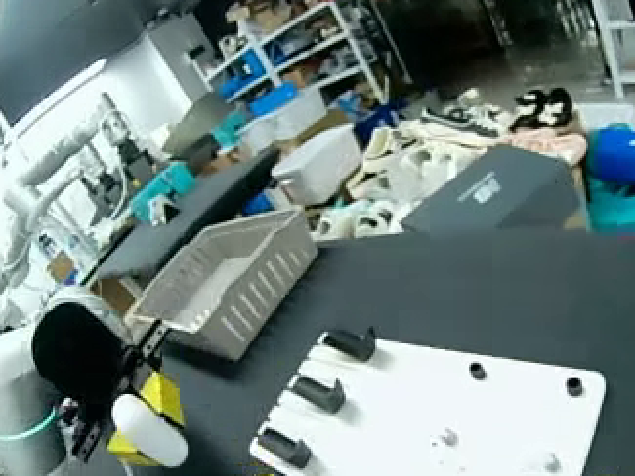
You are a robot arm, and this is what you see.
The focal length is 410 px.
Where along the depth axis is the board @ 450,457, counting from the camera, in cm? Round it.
Around 25 centimetres
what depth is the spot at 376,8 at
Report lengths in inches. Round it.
Around 130 inches
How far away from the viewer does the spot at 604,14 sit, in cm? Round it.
Around 203 centimetres
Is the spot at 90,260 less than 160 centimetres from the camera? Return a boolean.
False
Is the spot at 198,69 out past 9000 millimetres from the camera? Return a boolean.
False
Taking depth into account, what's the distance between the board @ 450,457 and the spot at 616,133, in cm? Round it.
Around 130 centimetres
